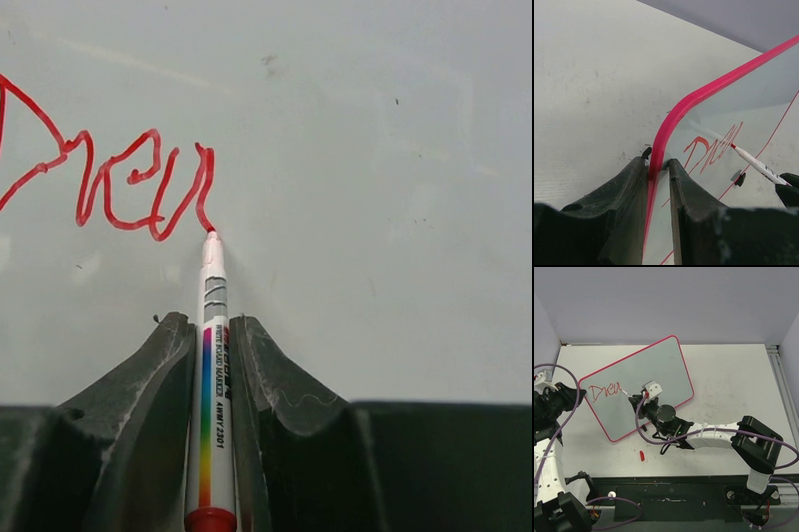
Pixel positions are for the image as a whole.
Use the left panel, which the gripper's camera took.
What's the straight distance from the whiteboard at (443, 167) over to the white marker at (211, 277)? Round it. Don't use digits.
Ten centimetres
What's the straight distance from pixel (430, 432) over to pixel (8, 387)? Round it. Don't use digits.
Twenty-six centimetres
What's the straight distance from pixel (493, 343) over to pixel (68, 140)? Round it. Don't use digits.
Twenty centimetres
What's the straight distance from pixel (58, 379) over to pixel (433, 234)? Round it. Don't use digits.
Nineteen centimetres
